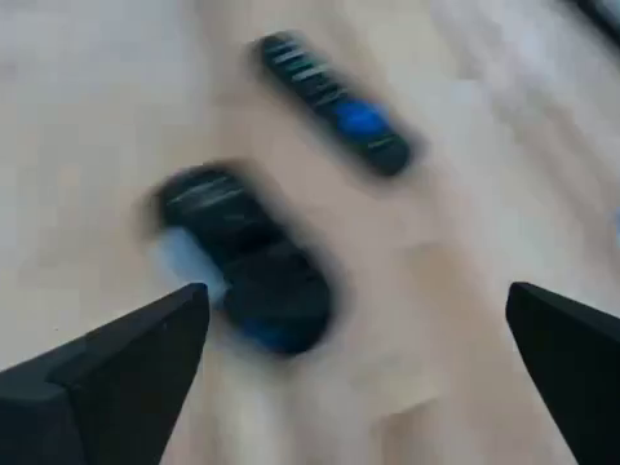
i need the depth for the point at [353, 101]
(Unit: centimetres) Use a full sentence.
The point at [353, 101] sits 28.6cm from the camera.
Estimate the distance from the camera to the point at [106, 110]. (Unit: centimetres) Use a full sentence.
Measured from the camera, the point at [106, 110] is 26.8cm away.
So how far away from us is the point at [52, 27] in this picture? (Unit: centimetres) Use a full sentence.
The point at [52, 27] lies at roughly 29.9cm from the camera.
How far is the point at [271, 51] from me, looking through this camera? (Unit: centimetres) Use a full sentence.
The distance between the lens and the point at [271, 51] is 30.0cm.
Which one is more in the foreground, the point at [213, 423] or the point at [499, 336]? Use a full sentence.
Of the point at [499, 336] and the point at [213, 423], the one nearer the lens is the point at [213, 423].
